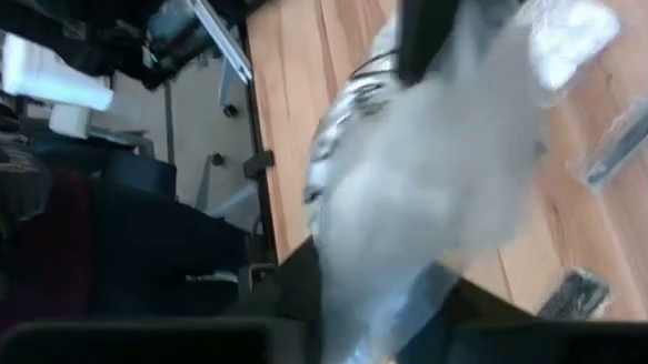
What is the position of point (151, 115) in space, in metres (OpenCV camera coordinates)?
(-1.121, -0.430, 2.321)

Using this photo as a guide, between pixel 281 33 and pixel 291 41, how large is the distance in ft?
0.093

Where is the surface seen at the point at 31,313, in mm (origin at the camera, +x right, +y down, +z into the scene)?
(-378, 170, 456)

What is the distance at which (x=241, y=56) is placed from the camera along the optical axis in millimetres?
567

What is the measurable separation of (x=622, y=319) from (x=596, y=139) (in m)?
0.144

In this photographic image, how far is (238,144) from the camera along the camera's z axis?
174.9 cm

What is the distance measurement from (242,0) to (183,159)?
1587 millimetres

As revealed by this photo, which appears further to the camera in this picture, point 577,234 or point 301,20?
point 301,20

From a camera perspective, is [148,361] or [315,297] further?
[315,297]

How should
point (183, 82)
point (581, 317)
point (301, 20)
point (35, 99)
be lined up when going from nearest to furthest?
point (581, 317) < point (301, 20) < point (183, 82) < point (35, 99)

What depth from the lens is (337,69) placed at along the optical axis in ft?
1.552

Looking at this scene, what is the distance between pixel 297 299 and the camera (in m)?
0.065

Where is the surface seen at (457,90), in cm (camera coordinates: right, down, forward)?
(2.9, -2.0, 7.9)

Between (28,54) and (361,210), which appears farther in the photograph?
(28,54)

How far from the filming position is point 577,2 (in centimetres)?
31.3

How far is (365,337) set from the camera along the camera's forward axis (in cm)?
8.0

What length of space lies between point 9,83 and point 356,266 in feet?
9.869

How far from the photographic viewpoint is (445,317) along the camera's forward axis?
0.211ft

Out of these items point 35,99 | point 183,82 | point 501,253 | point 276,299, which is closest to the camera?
point 276,299

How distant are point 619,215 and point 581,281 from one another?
6.0cm

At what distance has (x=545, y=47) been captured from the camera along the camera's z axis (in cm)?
32.0

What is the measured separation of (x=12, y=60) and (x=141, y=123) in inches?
34.49

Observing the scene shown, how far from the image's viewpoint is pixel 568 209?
1.010 feet
